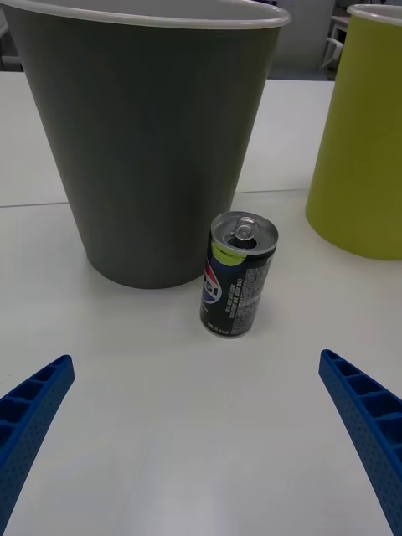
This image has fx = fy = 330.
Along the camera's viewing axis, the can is 0.25 metres out.
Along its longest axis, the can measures 0.11 metres.
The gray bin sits 0.22 metres from the camera.
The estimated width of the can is 0.05 metres.
